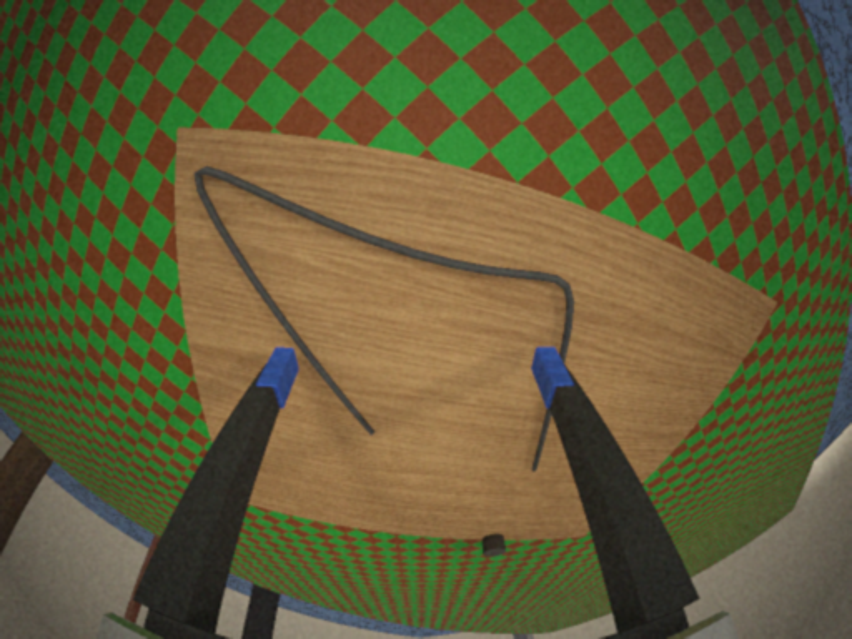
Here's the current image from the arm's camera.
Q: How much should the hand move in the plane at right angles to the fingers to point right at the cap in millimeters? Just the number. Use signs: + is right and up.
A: 58, -191
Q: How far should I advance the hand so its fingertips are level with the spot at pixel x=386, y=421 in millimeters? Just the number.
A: 8
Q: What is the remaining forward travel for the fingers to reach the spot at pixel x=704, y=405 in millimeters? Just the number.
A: 5
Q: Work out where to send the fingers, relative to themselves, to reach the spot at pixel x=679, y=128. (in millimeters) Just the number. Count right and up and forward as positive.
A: 103, 100, 8
